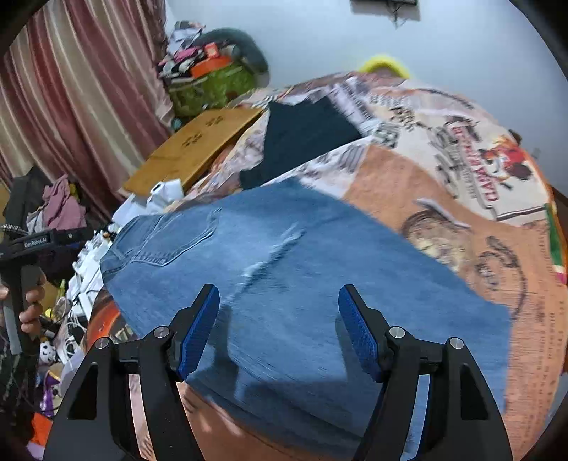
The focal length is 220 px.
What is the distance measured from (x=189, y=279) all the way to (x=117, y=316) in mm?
109

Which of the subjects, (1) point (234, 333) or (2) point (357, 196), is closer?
(1) point (234, 333)

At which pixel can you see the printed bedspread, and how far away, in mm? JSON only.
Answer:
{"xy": [462, 184], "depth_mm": 289}

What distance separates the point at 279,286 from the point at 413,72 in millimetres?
1486

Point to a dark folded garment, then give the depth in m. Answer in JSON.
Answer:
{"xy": [302, 138], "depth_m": 0.449}

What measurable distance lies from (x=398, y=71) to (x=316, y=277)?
1.450 meters

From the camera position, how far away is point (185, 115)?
4.841ft

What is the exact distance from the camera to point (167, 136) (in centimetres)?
140.9

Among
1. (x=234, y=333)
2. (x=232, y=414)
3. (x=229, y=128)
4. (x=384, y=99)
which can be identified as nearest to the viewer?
(x=232, y=414)

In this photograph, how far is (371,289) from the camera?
0.560 feet

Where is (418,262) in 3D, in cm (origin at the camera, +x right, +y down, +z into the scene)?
(14.0, 2.7, 18.4)

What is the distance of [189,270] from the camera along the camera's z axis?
7.55 inches

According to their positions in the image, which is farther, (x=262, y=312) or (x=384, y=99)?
(x=384, y=99)

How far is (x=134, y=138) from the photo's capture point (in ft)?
3.982

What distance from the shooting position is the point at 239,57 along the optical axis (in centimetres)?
116.2

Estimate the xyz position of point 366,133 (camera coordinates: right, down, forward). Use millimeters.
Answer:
(149, -172, 320)

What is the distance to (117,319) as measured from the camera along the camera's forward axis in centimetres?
17.8

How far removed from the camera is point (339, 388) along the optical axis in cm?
10.1

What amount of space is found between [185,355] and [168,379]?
1.4 centimetres
